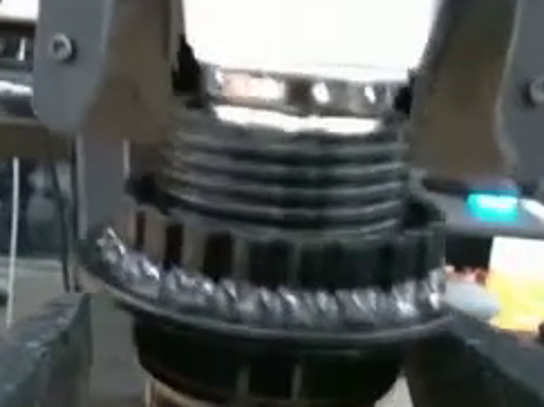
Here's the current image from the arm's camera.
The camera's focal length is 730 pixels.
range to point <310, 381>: 96 mm
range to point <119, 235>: 101 mm
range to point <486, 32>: 99 mm
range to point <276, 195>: 94 mm
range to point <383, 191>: 98 mm
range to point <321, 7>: 92 mm
